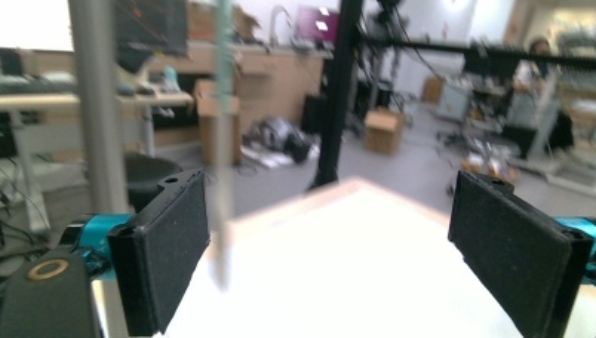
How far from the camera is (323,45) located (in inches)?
143.94

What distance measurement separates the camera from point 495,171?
104.61 inches

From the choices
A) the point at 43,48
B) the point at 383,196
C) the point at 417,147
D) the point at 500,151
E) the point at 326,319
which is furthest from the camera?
the point at 417,147

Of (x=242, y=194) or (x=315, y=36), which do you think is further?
(x=315, y=36)

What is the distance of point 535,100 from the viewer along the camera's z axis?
126.25 inches

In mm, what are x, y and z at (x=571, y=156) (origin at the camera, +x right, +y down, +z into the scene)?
(3013, -139, 3514)

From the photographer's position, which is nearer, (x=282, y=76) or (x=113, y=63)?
(x=113, y=63)

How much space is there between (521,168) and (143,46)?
334.8 centimetres

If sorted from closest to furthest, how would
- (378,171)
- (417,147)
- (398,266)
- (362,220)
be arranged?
(398,266) < (362,220) < (378,171) < (417,147)

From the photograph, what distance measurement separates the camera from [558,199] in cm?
251.7

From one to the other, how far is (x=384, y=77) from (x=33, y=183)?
3698 millimetres

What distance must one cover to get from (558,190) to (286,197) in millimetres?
2354

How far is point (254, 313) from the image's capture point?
15.62 inches

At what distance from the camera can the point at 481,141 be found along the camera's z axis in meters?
2.101

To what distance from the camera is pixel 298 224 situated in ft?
1.962

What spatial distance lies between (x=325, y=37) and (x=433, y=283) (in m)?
3.556

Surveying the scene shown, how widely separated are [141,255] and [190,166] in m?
2.440

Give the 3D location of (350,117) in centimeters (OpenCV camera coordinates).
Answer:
(62.3, -60.5, 382.2)

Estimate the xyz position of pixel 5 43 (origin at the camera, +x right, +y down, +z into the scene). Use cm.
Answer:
(-125.9, -53.9, 138.3)

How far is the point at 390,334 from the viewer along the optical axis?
0.388 meters

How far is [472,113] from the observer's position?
166.43 inches

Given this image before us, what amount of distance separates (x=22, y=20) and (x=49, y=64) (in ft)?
0.995

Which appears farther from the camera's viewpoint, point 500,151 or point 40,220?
point 500,151
